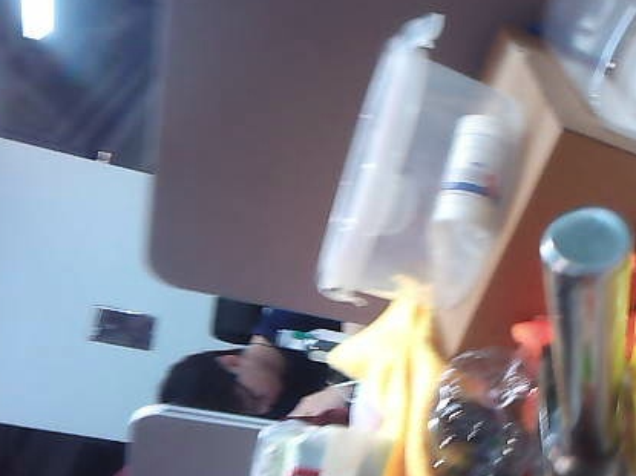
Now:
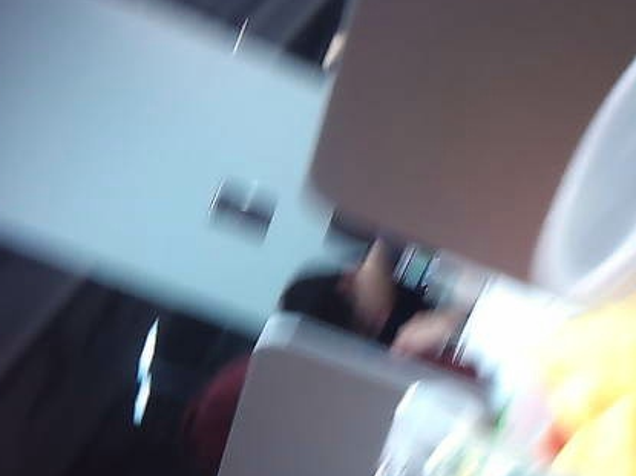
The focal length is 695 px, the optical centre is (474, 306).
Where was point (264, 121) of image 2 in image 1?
[132, 235]
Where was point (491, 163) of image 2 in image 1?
[300, 209]
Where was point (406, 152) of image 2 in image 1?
[226, 213]
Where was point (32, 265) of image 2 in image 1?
out of view
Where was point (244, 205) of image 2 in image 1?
[125, 320]
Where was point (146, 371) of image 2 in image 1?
out of view
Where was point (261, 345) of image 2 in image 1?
[138, 420]
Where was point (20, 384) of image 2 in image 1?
out of view
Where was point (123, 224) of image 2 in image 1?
[0, 363]
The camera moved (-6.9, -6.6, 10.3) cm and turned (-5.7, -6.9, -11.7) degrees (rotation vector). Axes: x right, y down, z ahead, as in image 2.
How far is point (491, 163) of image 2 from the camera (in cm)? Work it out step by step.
In image 1: (300, 209)
Lens distortion: small
Without the rotation = (300, 209) rotated by (5.7, 6.9, 11.7) degrees = (414, 115)
Disparity in x = 414 - 491 = -77 px
Pixels from centre = 414 - 474 = -60 px
Depth = (focal length * move right - pixels from centre * move ahead) / disparity = (695 * (-6.9) - (-60) * 10.3) / (-77) = (-4795.5 - (-618)) / (-77) = -4177.5 / (-77) = 54.3 cm
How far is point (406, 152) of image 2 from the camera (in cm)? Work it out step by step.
In image 1: (226, 213)
Lens distortion: small
Without the rotation = (226, 213) rotated by (5.7, 6.9, 11.7) degrees = (343, 106)
Disparity in x = 343 - 406 = -63 px
Pixels from centre = 343 - 474 = -131 px
Depth = (focal length * move right - pixels from centre * move ahead) / disparity = (695 * (-6.9) - (-131) * 10.3) / (-63) = (-4795.5 - (-1349.3)) / (-63) = -3446.2 / (-63) = 54.7 cm
